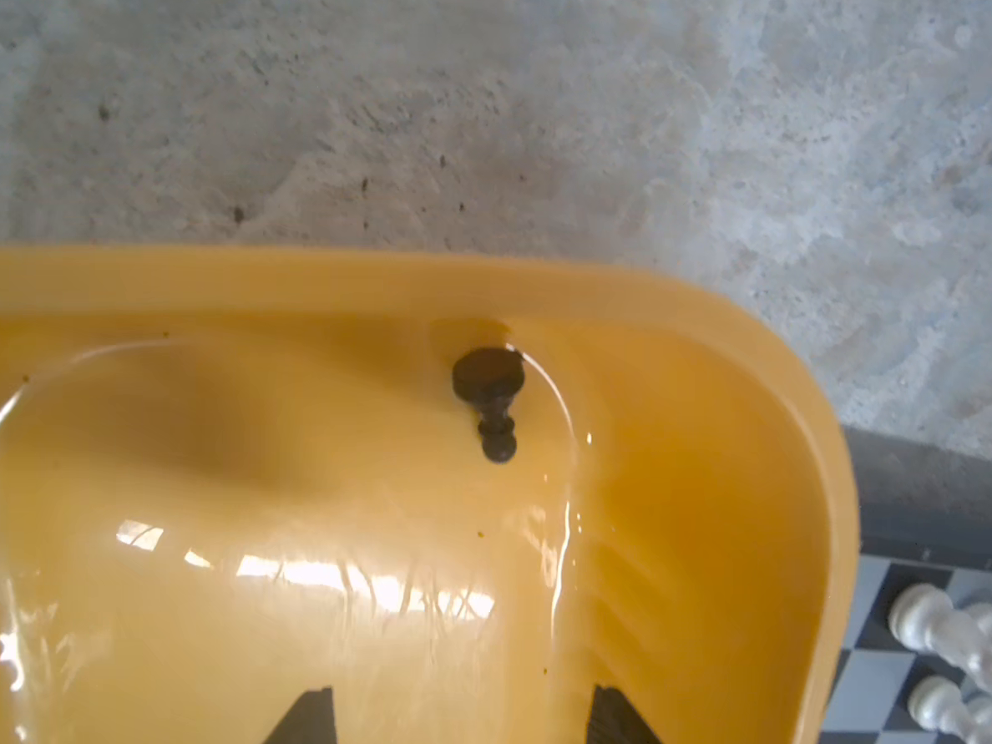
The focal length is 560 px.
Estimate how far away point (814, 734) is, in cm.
9.6
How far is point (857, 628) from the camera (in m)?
0.162
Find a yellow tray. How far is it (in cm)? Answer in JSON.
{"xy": [92, 502], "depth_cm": 11.6}
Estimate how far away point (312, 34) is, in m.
0.107
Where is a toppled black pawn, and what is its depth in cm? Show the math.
Location: (487, 373)
Edges: (488, 347), (488, 458)
Size in pixels = 458 − 347 = 111 px
Actual size ≈ 2.5 cm
Depth = focal length × actual size / size in pixels = 560 × 2.5 / 111 = 12.6 cm
